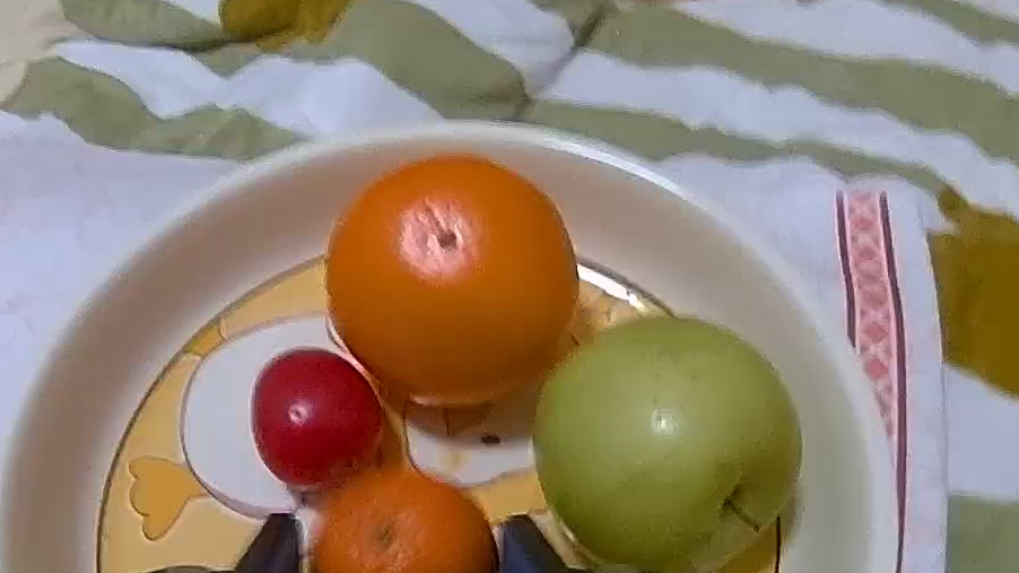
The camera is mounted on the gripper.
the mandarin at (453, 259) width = 5.7 centimetres
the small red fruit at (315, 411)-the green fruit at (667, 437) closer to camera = the green fruit
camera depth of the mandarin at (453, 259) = 17.9 centimetres
